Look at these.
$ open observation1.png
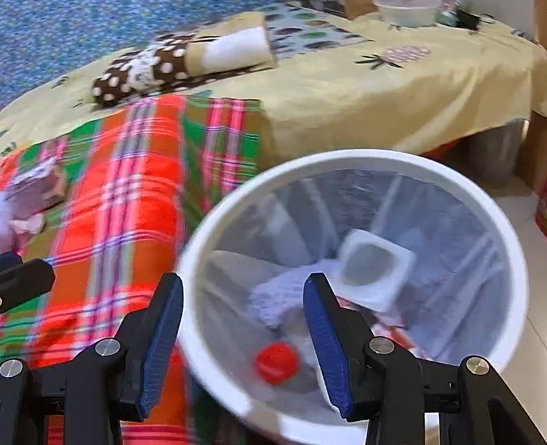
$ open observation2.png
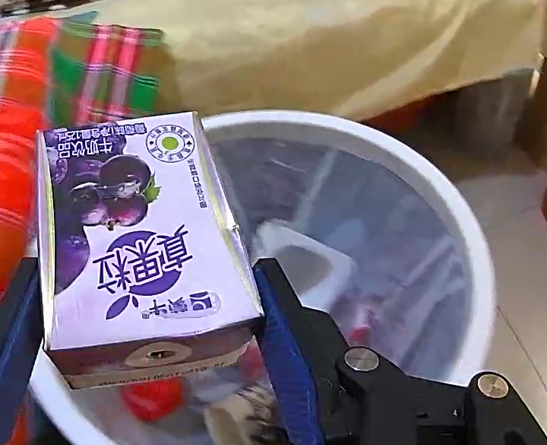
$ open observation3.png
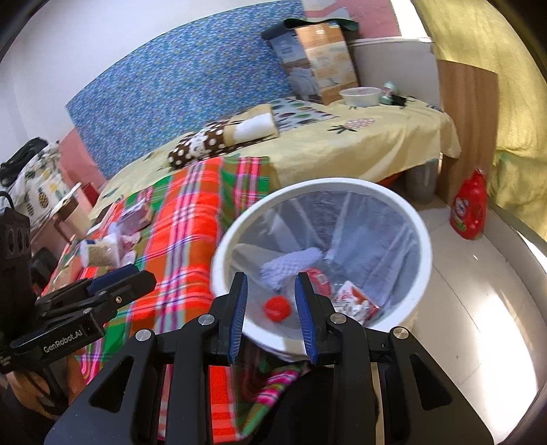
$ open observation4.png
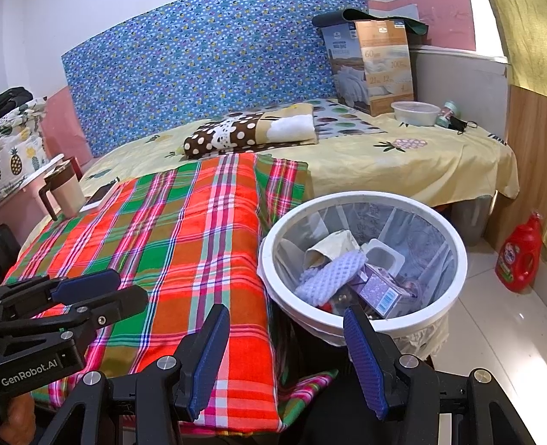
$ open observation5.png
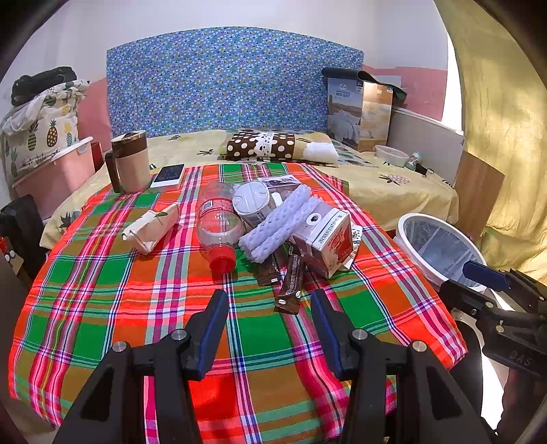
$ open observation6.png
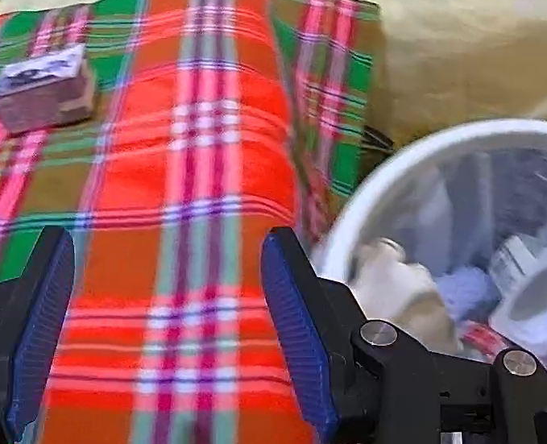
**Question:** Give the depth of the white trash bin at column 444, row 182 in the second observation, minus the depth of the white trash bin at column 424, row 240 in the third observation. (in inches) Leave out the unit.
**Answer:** 3.6

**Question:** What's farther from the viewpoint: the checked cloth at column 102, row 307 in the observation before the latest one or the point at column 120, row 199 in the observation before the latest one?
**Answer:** point at column 120, row 199 in the observation before the latest one

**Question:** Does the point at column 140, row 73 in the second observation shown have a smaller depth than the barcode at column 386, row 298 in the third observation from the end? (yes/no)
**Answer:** No

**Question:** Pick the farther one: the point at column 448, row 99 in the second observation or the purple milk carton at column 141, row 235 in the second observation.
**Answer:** point at column 448, row 99 in the second observation

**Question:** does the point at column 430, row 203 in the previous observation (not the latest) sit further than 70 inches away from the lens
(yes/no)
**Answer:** No

